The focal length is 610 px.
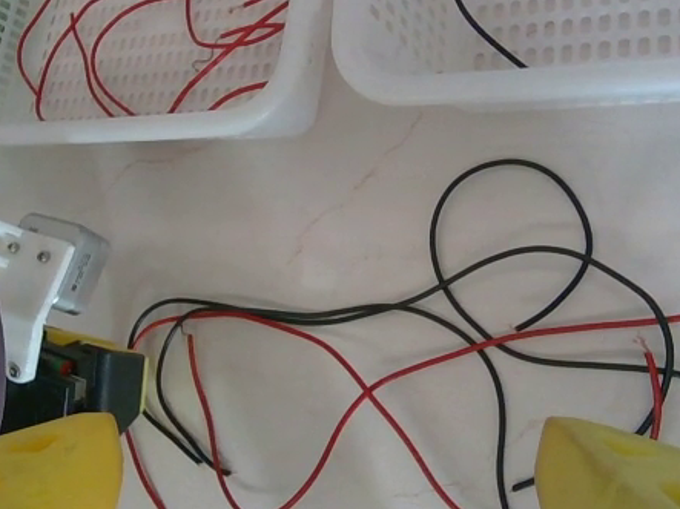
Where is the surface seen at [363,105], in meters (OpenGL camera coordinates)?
(0.014, 0.094, -0.376)

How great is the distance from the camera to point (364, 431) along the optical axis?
1.106 feet

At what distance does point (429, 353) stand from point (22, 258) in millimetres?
209

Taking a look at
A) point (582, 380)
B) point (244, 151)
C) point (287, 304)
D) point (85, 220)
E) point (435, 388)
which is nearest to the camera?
point (582, 380)

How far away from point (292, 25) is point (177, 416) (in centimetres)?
24.7

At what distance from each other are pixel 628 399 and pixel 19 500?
290 mm

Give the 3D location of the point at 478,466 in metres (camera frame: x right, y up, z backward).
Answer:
(0.070, -0.108, -0.313)

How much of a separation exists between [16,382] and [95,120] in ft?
0.45

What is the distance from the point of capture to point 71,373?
11.39 inches

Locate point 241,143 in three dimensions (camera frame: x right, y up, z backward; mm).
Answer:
(-67, 75, -404)

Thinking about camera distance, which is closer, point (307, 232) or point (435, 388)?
point (435, 388)

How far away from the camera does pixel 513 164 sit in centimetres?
33.5

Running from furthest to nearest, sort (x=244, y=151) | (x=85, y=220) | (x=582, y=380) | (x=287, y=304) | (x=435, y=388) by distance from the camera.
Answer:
(x=85, y=220) > (x=244, y=151) > (x=287, y=304) > (x=435, y=388) > (x=582, y=380)

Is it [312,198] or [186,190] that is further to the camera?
[186,190]

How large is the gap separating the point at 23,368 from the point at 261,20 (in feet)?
0.89

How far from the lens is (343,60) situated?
26.7cm

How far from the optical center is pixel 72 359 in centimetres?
28.9

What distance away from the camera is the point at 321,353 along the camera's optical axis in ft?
1.16

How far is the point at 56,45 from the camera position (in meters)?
0.47

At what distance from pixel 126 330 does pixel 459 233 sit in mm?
232

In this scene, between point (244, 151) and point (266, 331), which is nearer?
point (266, 331)

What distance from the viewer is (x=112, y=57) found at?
1.496 ft

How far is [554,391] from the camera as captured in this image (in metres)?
0.31
